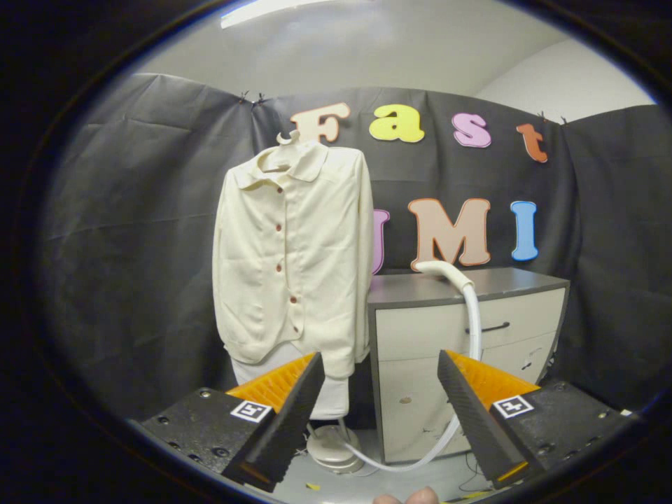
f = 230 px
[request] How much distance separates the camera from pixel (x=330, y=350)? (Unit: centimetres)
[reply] Somewhere near 46.2 centimetres.
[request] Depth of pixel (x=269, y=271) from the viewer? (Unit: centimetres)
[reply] 51.7 centimetres or so.
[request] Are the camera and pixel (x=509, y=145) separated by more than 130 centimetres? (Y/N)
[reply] N
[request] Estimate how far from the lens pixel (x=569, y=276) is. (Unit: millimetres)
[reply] 699 millimetres from the camera.
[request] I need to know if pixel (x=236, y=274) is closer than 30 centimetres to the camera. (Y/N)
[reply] N
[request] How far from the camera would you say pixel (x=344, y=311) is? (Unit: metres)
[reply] Estimated at 0.475 metres.
